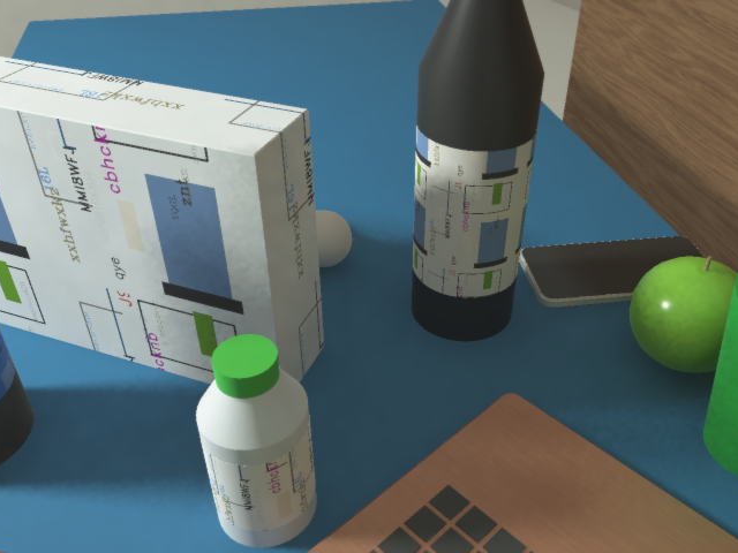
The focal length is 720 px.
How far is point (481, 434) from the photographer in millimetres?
426

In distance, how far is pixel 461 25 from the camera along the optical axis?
397mm

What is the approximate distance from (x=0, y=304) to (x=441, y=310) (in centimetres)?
31.0

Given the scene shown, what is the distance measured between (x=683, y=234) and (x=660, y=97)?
8.37 inches

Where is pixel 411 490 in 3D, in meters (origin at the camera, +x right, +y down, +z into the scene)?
(0.023, 0.118, 0.396)

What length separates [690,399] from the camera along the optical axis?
1.515 feet

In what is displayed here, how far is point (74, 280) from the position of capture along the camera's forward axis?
1.548 feet

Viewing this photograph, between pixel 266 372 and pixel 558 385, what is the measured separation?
0.744ft

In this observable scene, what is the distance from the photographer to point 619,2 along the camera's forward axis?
1.147m

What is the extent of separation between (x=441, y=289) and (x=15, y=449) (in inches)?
11.01

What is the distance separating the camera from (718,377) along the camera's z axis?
1.317 ft

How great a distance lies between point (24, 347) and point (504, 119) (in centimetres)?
36.2

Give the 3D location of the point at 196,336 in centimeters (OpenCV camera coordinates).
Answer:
(-10.8, 3.8, 45.7)

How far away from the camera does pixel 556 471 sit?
403 mm

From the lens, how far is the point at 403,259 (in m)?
0.593

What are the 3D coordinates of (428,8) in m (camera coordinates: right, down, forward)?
(0.096, -0.433, 1.157)

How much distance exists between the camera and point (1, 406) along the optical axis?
421 millimetres
